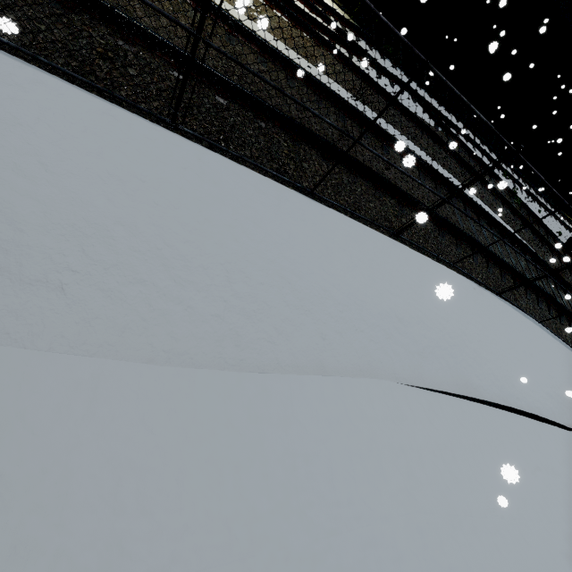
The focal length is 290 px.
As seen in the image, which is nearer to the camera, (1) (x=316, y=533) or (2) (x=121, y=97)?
(1) (x=316, y=533)

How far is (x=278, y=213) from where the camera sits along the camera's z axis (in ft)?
12.9

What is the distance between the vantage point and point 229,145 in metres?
3.93

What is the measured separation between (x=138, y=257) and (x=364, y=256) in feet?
10.8

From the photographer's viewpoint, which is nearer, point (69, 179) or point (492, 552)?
point (69, 179)

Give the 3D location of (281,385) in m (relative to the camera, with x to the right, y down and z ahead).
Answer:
(-0.04, 0.91, 2.62)

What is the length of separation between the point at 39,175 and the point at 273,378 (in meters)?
2.67

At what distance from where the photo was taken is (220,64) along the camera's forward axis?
459 centimetres

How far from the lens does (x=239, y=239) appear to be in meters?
3.33

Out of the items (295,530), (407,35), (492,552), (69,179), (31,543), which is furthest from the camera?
(407,35)

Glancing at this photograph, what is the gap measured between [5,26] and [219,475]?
4.39m

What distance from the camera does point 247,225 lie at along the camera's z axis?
3502mm

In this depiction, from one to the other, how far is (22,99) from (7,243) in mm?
1555

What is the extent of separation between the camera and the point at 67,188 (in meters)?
2.51

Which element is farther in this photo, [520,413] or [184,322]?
[520,413]

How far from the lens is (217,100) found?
407 cm

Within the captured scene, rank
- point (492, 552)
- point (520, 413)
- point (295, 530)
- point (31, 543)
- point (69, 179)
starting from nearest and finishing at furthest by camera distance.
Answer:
point (31, 543)
point (295, 530)
point (69, 179)
point (492, 552)
point (520, 413)

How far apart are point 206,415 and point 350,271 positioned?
285 cm

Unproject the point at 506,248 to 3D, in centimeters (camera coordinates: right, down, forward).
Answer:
(698, -120, 906)

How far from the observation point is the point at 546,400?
5.92 metres

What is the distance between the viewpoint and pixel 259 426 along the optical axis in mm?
2348

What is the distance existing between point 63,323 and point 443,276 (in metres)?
6.25

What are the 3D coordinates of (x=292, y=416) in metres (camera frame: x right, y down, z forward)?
(0.06, 1.17, 2.55)
